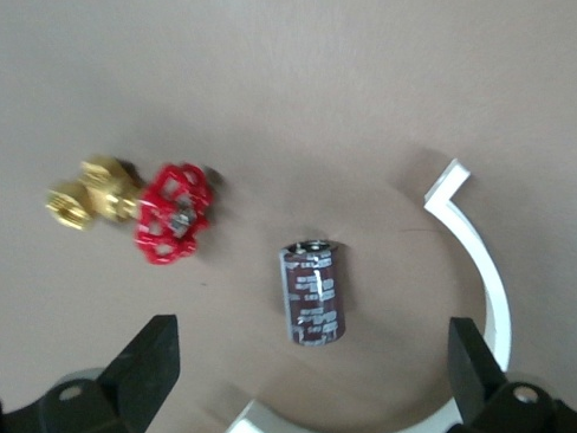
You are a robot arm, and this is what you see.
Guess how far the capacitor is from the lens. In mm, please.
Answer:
roughly 223 millimeters
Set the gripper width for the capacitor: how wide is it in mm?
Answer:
roughly 27 millimeters
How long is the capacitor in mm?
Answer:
roughly 52 millimeters
